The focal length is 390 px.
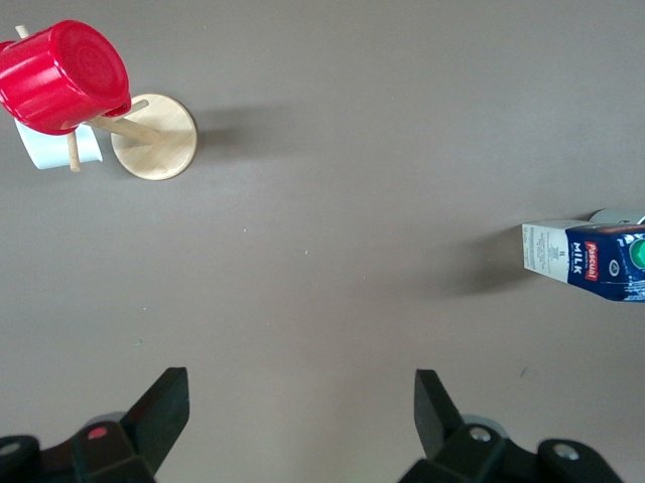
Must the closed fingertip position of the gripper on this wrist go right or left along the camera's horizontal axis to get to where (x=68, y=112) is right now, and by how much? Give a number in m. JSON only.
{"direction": "left", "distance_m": 0.192}

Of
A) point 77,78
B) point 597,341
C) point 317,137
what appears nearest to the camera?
point 77,78

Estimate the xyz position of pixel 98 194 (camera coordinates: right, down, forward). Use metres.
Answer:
(-0.349, -0.078, 0.594)

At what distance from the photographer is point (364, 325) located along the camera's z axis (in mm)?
622

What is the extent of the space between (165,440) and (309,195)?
48.6 centimetres

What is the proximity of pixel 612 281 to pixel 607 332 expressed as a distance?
262 millimetres

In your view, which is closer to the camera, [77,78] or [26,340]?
[77,78]

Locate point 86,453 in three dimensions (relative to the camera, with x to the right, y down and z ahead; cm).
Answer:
(-6.0, 5.2, 9.6)

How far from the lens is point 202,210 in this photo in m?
0.598

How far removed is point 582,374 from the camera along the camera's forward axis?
633 millimetres

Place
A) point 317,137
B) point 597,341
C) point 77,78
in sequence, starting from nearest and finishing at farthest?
point 77,78
point 317,137
point 597,341

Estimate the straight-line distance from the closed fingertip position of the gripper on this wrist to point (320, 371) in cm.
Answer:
49.0

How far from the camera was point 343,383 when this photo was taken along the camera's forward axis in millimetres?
636

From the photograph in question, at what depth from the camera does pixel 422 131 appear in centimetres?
58.2

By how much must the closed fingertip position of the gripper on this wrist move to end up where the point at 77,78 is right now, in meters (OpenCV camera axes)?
(-0.173, -0.185, 0.121)

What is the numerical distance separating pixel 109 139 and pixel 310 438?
1.876 ft

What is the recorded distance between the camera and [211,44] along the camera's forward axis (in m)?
0.565

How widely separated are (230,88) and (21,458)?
562mm

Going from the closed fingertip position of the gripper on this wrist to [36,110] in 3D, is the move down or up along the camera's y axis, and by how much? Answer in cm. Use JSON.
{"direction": "up", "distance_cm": 16.6}

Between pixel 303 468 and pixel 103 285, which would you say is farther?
pixel 303 468

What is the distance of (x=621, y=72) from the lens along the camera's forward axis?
570mm

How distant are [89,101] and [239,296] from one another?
1.228ft

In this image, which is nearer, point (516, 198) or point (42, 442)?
point (516, 198)

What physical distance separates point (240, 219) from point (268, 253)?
0.067 metres

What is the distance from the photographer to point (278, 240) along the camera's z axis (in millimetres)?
604

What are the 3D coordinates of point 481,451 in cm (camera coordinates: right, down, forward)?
(3.9, 5.2, 9.8)

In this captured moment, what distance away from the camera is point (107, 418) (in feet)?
2.113
